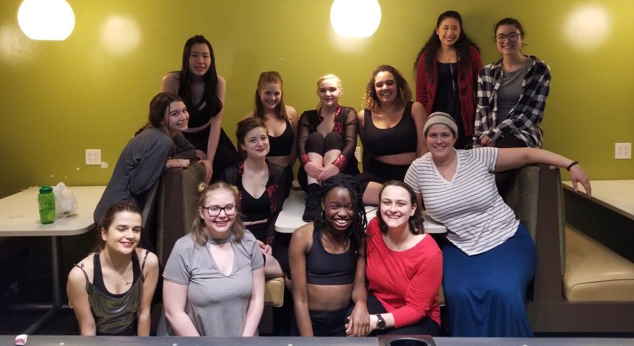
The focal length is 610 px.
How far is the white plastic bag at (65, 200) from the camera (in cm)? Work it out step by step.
Opposite edges: (60, 182), (65, 217)
True size ≈ 19.8 cm
Size in the image = √((65 - 60)² + (217 - 182)²) = 35 px
Distance from the camera = focal length · true size / size in the image = 610 · 19.8 / 35 = 345.1 cm
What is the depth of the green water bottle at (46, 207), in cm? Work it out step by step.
Opposite edges: (45, 185), (48, 224)
True size ≈ 21.0 cm
Size in the image = √((48 - 45)² + (224 - 185)²) = 39 px
Distance from the camera = focal length · true size / size in the image = 610 · 21.0 / 39 = 328.5 cm
